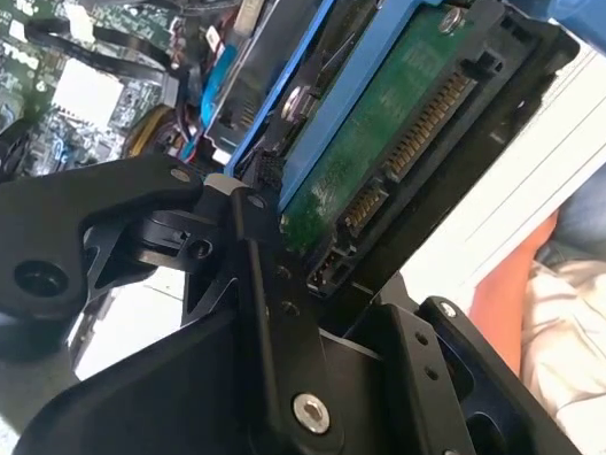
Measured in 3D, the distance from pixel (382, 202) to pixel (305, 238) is 2.5 cm.
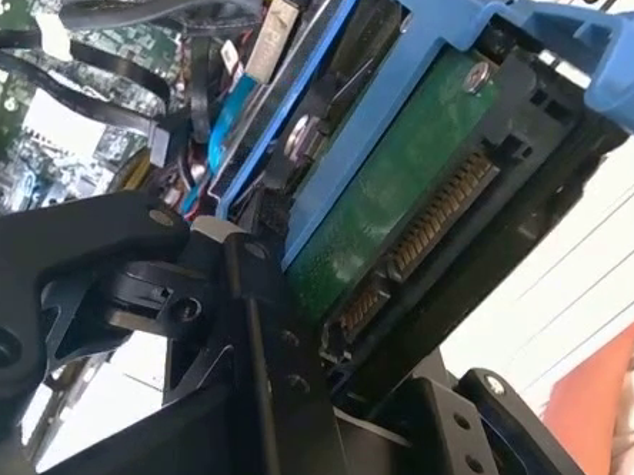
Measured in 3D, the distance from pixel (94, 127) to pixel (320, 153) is 25.2 cm.
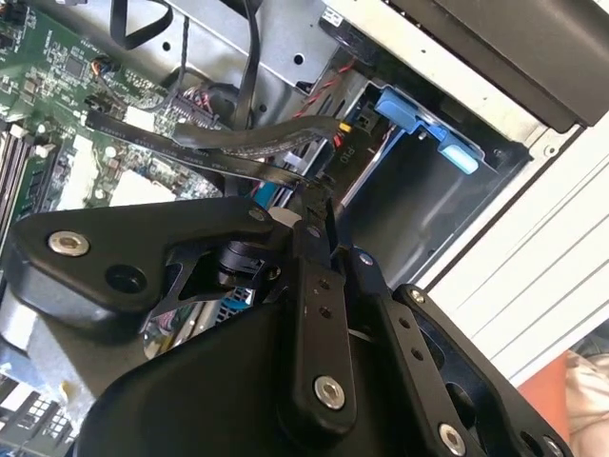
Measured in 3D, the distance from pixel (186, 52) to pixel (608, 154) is 34.4 cm.
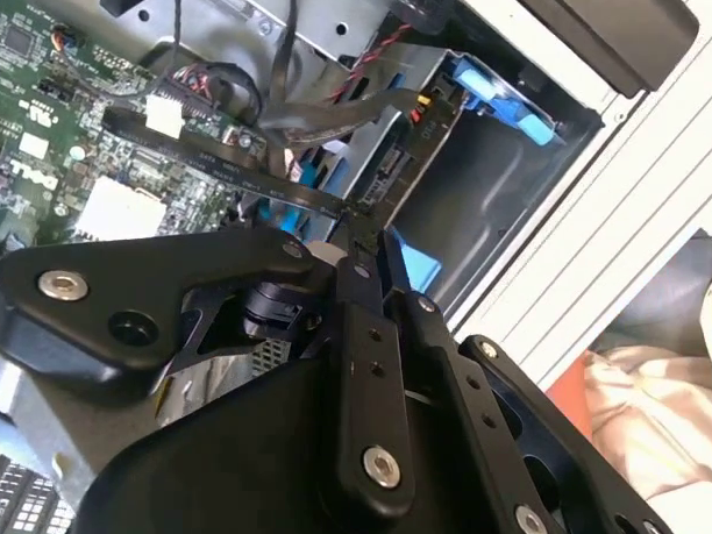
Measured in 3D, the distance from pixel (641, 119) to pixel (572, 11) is 26.9 cm.
